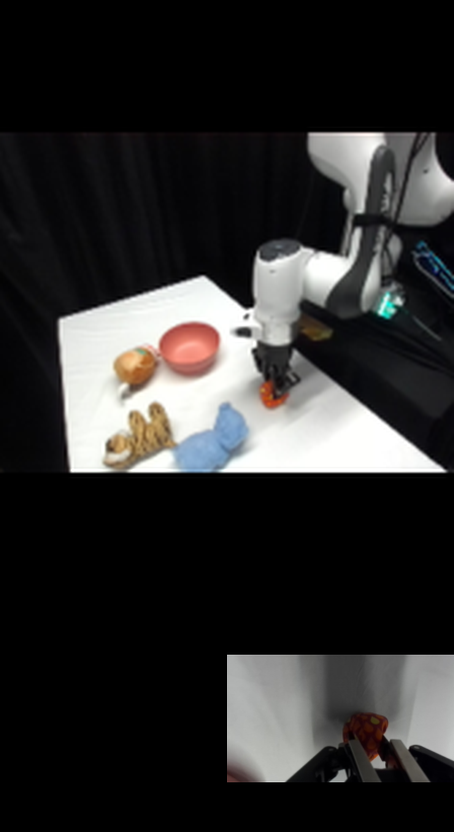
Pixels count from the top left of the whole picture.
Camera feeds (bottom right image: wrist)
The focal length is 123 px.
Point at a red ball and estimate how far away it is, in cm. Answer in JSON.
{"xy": [366, 733], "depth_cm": 12.6}
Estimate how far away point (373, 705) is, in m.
0.16
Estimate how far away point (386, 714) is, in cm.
16.9
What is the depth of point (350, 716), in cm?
16.6
